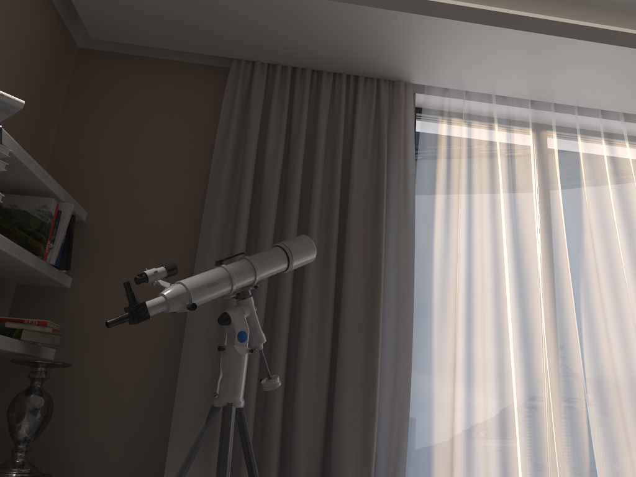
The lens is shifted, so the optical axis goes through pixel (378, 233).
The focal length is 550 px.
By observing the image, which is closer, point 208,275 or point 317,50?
point 208,275

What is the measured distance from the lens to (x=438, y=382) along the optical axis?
259 centimetres

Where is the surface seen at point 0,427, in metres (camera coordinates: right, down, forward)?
(-1.60, 0.82, 2.31)

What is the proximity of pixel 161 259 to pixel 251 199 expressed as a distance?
1.70ft

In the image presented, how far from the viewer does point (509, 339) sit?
8.80 feet

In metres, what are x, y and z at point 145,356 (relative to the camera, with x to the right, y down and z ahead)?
(-1.06, 0.56, 2.49)

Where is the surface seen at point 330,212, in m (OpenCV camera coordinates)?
(-0.23, -0.10, 2.71)

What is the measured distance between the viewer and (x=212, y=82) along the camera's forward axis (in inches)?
117

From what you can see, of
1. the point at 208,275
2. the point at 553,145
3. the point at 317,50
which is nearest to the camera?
the point at 208,275

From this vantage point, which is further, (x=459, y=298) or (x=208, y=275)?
(x=459, y=298)

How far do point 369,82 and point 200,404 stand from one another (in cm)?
186

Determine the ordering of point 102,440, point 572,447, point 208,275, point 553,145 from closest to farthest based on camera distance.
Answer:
point 208,275
point 102,440
point 572,447
point 553,145

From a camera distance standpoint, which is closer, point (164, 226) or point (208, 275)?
point (208, 275)

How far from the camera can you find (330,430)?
2.43 meters

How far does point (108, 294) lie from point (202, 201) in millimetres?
614

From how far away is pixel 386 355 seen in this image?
2.54m

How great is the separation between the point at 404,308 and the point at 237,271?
3.22 ft

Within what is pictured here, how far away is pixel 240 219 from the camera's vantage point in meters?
2.60

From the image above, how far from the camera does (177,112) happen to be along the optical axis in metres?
2.88

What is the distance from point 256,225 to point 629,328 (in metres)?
1.99

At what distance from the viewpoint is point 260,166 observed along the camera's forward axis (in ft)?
9.25

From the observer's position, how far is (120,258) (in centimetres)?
260

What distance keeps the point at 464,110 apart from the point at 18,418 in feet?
8.43
